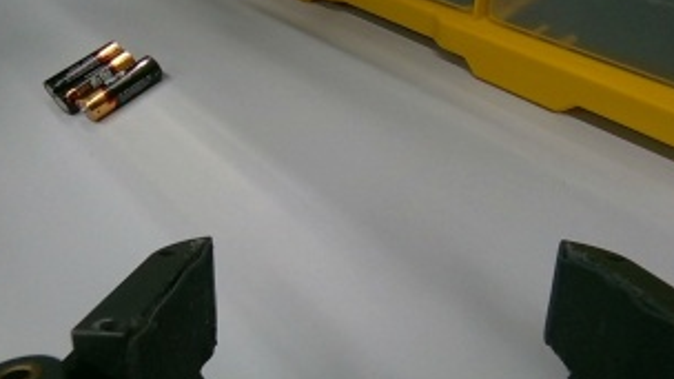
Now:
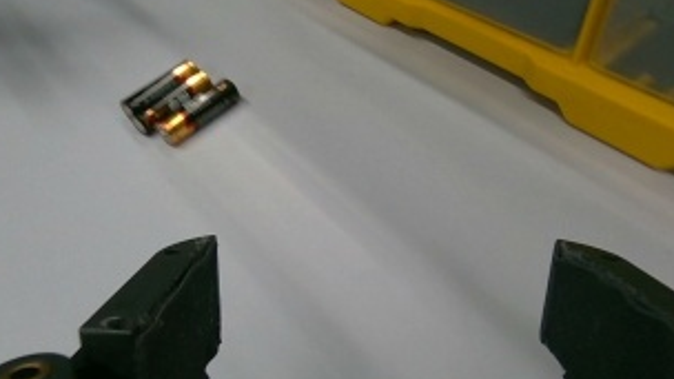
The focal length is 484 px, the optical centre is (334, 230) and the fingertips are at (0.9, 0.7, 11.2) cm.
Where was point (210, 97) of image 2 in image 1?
[132, 73]
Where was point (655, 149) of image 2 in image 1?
[553, 93]
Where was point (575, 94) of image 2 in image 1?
[479, 48]
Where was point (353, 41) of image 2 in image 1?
[277, 17]
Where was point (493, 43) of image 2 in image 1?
[403, 7]
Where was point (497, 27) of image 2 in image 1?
out of view
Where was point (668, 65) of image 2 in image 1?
[564, 15]
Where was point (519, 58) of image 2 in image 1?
[428, 19]
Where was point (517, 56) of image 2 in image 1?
[426, 17]
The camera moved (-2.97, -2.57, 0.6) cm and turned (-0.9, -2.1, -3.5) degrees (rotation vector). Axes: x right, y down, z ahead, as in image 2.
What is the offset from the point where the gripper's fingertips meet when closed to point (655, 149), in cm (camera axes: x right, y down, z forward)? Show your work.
Same point in image 1: (553, 93)
Lens distortion: small
Without the rotation = (553, 93) rotated by (0.9, 2.1, 3.5) degrees = (584, 97)
Disparity in x = 584 - 655 = -71 px
Pixels from centre = 584 - 334 = 250 px
Depth = (focal length * move right - pixels from centre * move ahead) / disparity = (484 * (-2.97) - 250 * 0.6) / (-71) = (-1437.48 - 150) / (-71) = -1587.48 / (-71) = 22.4 cm
Right of the camera: about 15.0 cm
Down from the camera: about -3.8 cm
Offset = (right, down, depth) - fingertips = (15.0, -3.8, 22.4) - (0.9, 0.7, 11.2) = (14.1, -4.5, 11.2) cm
Is that point where the fingertips would close? no
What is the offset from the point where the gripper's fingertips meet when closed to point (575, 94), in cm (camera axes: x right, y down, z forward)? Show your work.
Same point in image 1: (479, 48)
Lens distortion: small
Without the rotation = (479, 48) rotated by (0.9, 2.1, 3.5) degrees = (511, 47)
Disparity in x = 511 - 575 = -64 px
Pixels from centre = 511 - 334 = 177 px
Depth = (focal length * move right - pixels from centre * move ahead) / disparity = (484 * (-2.97) - 177 * 0.6) / (-64) = (-1437.48 - 106.2) / (-64) = -1543.68 / (-64) = 24.1 cm
Right of the camera: about 12.1 cm
Down from the camera: about -6.9 cm
Offset = (right, down, depth) - fingertips = (12.1, -6.9, 24.1) - (0.9, 0.7, 11.2) = (11.2, -7.6, 12.9) cm
Is that point where the fingertips would close? no
